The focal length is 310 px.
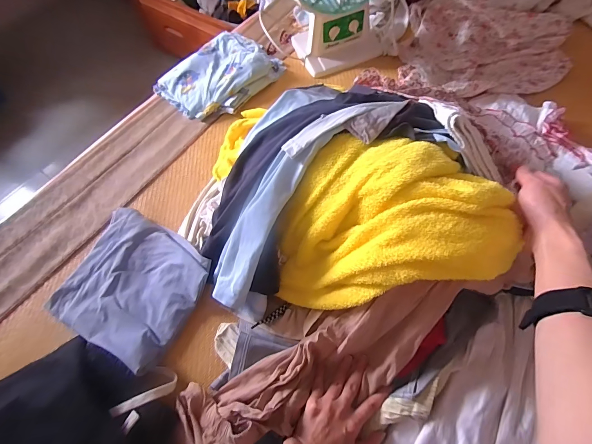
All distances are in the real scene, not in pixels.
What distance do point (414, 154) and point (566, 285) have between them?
0.192 metres

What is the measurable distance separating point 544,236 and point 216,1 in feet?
4.493

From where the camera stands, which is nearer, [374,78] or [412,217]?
[412,217]

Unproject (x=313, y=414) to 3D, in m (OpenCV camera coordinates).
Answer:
(0.023, 0.258, 0.416)

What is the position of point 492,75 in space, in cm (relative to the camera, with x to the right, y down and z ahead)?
(44.5, -33.0, 70.0)

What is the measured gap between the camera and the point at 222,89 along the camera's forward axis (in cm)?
69.3

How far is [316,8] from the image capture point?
0.631 metres

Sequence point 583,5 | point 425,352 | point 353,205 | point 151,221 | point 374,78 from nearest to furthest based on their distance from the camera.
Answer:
point 353,205
point 425,352
point 151,221
point 374,78
point 583,5

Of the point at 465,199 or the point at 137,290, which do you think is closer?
the point at 465,199

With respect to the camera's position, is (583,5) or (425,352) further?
(583,5)

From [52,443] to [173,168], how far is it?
0.469 metres

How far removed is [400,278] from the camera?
349 mm

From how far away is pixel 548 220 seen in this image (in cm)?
31.9

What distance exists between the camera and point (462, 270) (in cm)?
33.5

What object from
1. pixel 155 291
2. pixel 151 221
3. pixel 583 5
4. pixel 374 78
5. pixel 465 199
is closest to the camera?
pixel 465 199

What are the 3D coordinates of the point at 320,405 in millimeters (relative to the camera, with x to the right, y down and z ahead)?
(34, 249, 420)

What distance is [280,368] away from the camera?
17.57 inches

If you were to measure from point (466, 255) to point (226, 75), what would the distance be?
0.630 metres

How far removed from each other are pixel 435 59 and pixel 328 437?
0.769 meters

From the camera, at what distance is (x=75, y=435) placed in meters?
0.397

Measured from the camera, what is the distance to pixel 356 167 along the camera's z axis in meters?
0.396

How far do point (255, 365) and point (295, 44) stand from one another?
74.0cm

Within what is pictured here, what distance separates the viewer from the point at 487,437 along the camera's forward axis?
40.2cm
